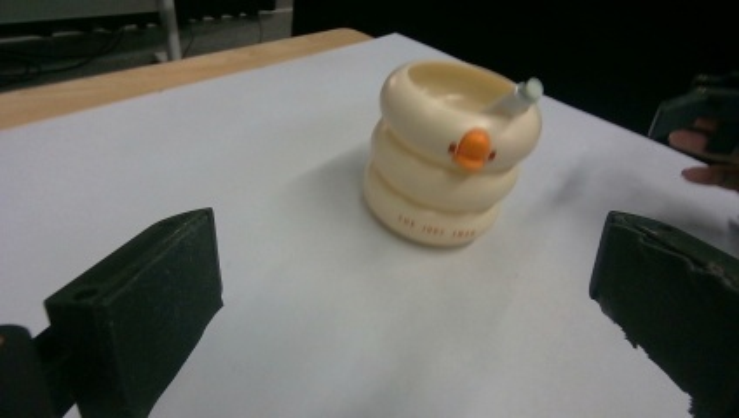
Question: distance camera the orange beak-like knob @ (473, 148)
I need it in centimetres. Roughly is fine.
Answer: ~20 cm

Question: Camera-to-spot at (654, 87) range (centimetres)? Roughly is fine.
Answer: ~92 cm

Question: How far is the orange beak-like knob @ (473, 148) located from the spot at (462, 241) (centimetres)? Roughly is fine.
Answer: ~8 cm

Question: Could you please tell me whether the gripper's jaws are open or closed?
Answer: The gripper's jaws are open, with a wide gap between them.

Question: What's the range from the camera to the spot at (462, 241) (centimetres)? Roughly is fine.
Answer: ~26 cm

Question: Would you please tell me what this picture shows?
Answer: A cream, ring-shaped duck-faced container with a pale stick in it stands on a white tabletop between two dark gripper jaws, with part of a person's hand at the right edge.

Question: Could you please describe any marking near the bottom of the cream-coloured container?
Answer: There is a line of small reddish-orange lettering around its lowest ring.

